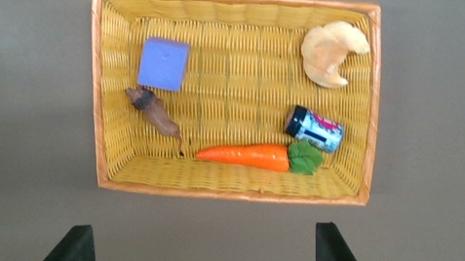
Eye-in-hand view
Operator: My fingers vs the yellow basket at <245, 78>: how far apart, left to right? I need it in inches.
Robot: Right: 1.4 inches
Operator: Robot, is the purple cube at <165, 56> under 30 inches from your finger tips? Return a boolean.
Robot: True
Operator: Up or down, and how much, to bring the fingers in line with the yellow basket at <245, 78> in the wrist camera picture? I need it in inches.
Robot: Up: 1.3 inches
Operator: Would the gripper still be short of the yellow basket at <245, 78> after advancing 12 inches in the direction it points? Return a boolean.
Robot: True
